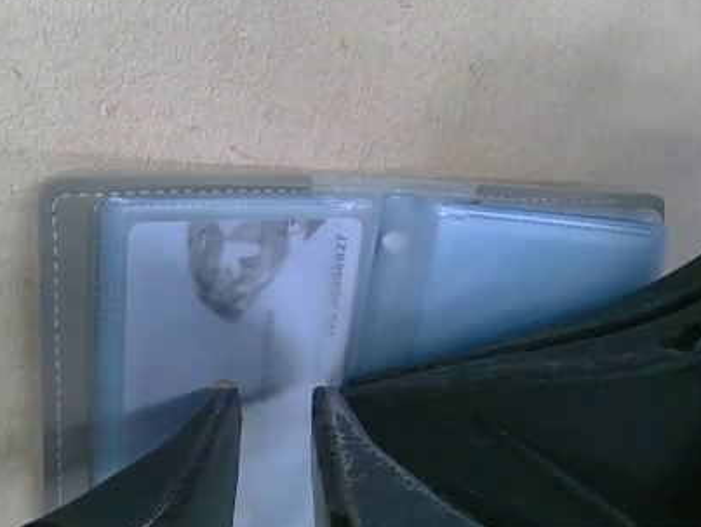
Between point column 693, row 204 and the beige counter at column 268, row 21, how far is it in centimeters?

15.3 centimeters

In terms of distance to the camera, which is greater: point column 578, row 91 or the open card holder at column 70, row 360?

point column 578, row 91

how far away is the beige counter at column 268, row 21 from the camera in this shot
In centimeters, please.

13.9 centimeters

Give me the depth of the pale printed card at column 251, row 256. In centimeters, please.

14.2 centimeters

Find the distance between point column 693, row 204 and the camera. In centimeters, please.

22.1 centimeters

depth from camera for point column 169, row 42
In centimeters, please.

13.0 centimeters

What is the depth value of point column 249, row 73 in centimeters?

14.0 centimeters

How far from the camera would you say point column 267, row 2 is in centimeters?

13.7 centimeters

